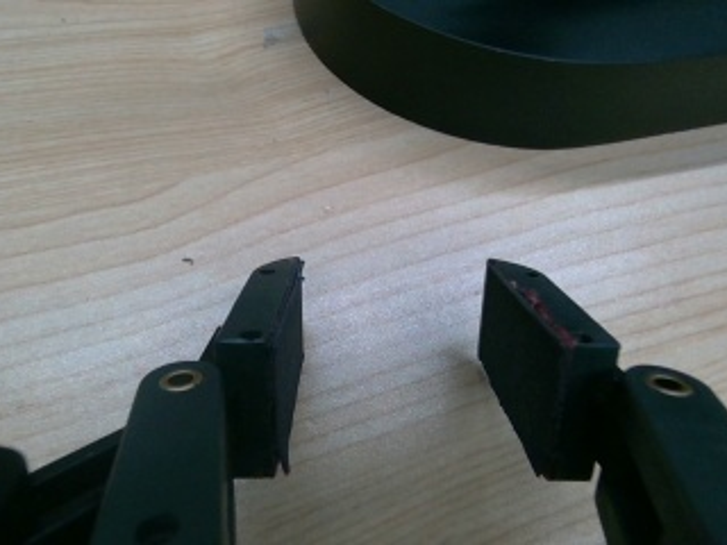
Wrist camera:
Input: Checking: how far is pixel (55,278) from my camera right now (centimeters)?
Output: Roughly 11.6 centimeters.
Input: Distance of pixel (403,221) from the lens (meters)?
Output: It's about 0.132 meters away.
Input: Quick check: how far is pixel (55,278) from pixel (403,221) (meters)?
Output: Roughly 0.087 meters.
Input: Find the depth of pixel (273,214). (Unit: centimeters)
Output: Depth: 12.9 centimeters.
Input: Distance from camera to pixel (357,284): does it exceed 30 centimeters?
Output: nope
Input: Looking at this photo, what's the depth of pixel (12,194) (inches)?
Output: 5.0 inches.
